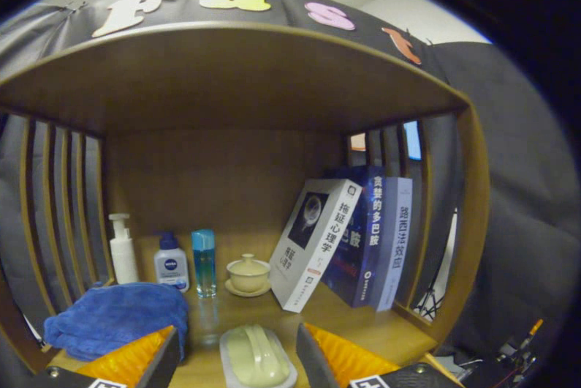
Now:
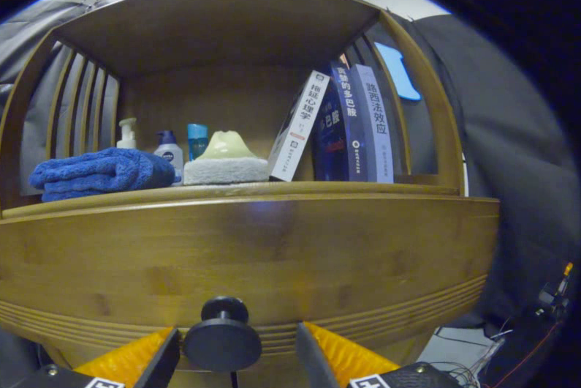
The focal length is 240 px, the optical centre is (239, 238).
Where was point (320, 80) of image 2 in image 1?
[351, 195]
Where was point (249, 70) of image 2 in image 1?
[259, 137]
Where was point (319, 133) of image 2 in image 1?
hidden
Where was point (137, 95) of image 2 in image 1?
[123, 160]
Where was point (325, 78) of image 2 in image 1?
[357, 192]
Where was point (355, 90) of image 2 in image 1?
[386, 212]
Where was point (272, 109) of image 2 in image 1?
[281, 189]
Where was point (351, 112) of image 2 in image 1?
[374, 240]
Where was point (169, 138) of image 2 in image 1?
[169, 243]
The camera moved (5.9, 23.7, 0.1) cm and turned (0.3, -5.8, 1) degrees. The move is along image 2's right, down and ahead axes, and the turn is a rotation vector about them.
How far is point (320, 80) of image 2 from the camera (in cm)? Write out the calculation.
Match in image 1: (351, 195)
Lens distortion: too large to triangulate
Depth ≈ 30.9 cm
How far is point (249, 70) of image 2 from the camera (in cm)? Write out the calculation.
Match in image 1: (259, 137)
Lens distortion: too large to triangulate
Depth ≈ 45.4 cm
